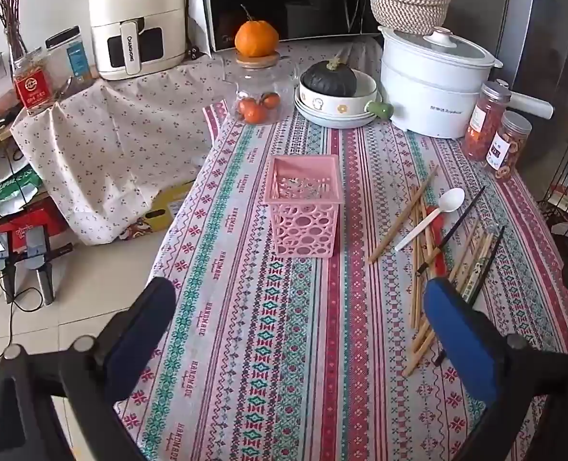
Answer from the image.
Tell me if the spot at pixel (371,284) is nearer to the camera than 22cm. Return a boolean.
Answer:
false
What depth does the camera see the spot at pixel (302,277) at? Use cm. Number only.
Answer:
33.2
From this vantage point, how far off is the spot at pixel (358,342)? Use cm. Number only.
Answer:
27.9
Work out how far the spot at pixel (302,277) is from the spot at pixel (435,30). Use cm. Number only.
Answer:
49.1
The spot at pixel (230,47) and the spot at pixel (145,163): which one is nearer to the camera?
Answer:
spot at pixel (230,47)
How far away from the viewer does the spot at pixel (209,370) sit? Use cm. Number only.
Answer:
26.5
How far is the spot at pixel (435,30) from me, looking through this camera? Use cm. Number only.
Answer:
39.5
